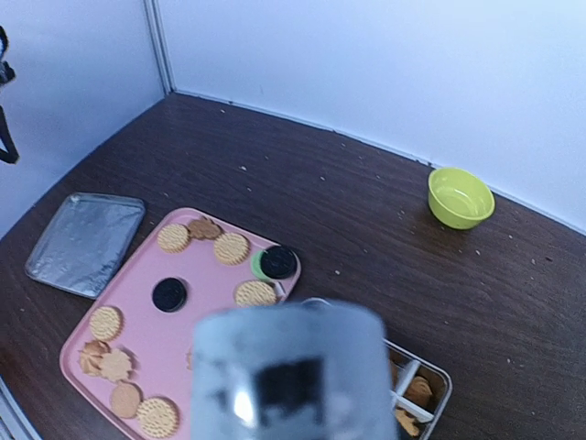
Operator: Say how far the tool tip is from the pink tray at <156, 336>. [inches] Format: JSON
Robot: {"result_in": 12.3}
